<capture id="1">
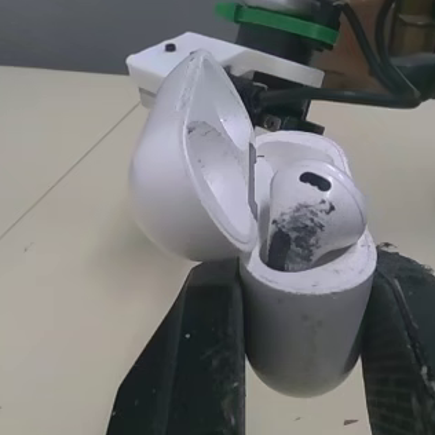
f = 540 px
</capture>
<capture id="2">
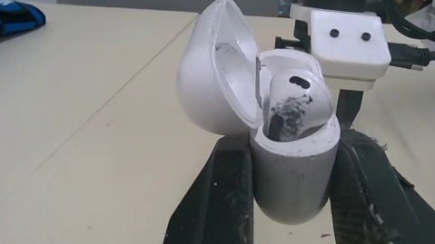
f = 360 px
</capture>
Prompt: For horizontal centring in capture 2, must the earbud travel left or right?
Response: Left

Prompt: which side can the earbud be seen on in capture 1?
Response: Right

